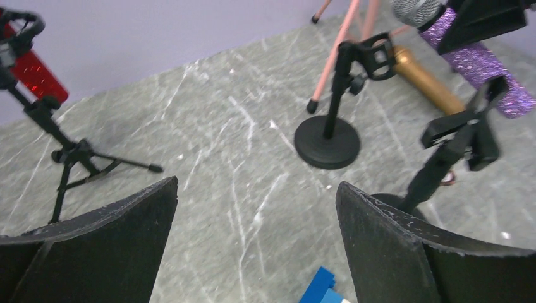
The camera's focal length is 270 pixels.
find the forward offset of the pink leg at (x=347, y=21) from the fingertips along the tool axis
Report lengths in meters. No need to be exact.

0.39m more.

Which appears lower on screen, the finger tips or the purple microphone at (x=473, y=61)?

The finger tips are lower in the 2D image.

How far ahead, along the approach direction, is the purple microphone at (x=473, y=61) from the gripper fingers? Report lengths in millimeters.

About 222mm along the axis.

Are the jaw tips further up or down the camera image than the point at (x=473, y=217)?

The jaw tips are further up in the camera image.

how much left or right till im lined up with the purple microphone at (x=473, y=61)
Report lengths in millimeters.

261mm to the right, approximately.

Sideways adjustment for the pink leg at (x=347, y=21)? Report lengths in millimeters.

Something like 139mm to the right.

